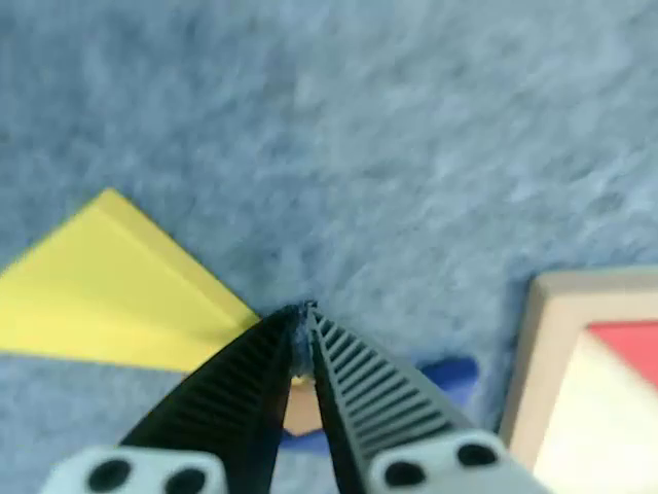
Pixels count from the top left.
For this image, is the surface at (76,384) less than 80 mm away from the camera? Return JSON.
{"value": false}
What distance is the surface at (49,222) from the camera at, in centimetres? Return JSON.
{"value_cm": 10.3}
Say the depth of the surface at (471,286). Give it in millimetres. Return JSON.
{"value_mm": 110}
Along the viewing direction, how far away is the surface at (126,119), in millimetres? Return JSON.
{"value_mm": 89}
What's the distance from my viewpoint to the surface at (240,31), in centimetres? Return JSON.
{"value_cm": 8.0}
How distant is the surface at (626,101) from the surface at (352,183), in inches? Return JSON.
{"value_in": 2.0}
